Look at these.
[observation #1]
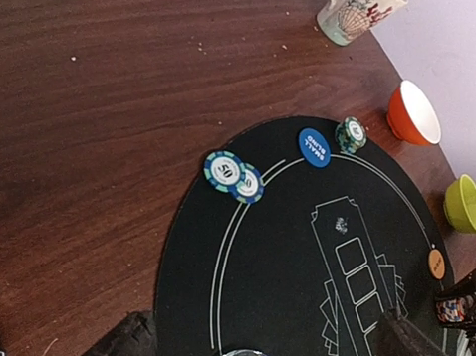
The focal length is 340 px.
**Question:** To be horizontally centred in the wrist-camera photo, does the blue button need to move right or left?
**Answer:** left

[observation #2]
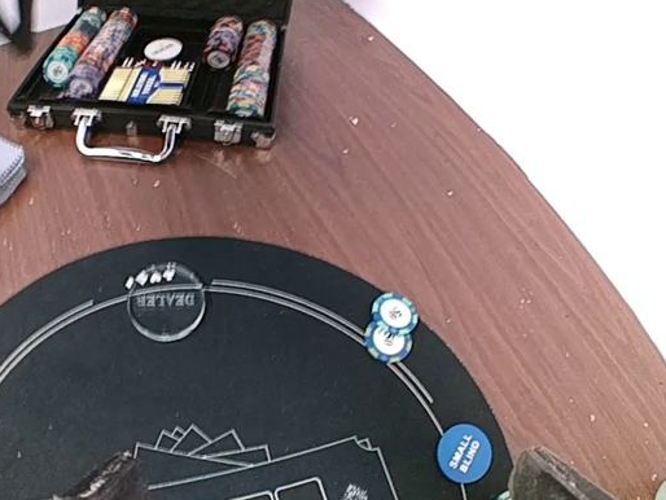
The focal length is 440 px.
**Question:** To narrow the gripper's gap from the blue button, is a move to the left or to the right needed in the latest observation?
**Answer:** right

